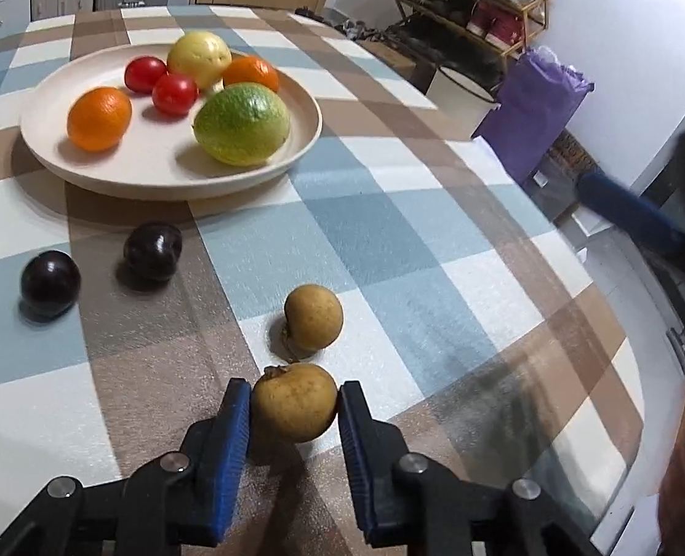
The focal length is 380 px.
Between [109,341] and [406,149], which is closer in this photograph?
[109,341]

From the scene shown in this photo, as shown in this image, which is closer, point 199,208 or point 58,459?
point 58,459

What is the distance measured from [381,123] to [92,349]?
29.4 centimetres

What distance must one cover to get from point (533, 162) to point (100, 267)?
1478mm

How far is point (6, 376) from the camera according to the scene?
0.322 feet

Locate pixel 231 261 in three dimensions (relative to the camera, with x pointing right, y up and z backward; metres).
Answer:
(-0.052, 0.008, -0.173)

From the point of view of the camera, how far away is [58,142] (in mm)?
169

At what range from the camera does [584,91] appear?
3.243ft

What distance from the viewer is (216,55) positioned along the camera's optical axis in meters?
0.22

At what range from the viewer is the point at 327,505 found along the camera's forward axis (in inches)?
4.79

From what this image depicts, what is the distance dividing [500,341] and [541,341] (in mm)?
43

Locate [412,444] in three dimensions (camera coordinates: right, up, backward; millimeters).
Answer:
(32, -71, -150)

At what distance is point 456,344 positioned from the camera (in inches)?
7.67

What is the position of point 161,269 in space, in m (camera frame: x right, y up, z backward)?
(-0.072, 0.004, -0.140)

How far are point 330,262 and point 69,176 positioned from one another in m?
0.14

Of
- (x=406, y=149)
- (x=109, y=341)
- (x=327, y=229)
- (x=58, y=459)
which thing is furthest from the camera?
(x=406, y=149)

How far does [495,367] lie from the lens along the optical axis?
7.71 inches

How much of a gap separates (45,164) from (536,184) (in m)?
1.55

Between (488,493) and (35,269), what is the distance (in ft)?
0.54

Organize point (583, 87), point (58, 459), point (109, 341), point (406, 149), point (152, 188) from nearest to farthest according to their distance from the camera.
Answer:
point (58, 459) → point (109, 341) → point (152, 188) → point (406, 149) → point (583, 87)

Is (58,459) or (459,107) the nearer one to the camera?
(58,459)

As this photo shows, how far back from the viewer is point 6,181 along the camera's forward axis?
145mm

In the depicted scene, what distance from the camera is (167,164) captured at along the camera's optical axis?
0.628 ft
